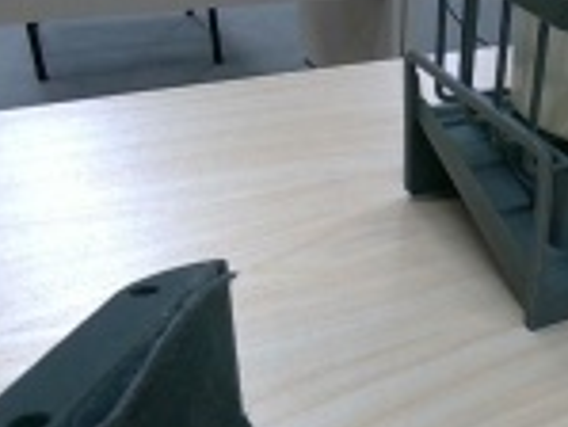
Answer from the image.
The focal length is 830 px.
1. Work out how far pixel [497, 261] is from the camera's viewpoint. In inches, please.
11.2
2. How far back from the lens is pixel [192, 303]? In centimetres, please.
9.1
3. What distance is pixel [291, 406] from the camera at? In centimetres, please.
23.0
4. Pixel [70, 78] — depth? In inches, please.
84.3
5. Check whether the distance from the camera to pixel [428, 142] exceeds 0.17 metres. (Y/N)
Y
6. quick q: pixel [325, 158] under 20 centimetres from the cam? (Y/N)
N
